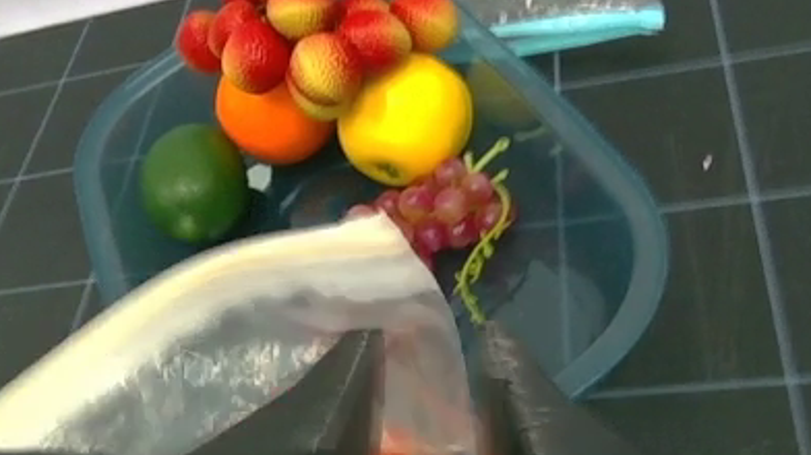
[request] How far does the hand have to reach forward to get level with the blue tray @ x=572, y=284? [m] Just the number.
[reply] 0.187
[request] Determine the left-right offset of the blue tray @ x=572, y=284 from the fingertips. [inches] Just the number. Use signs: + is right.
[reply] 2.9
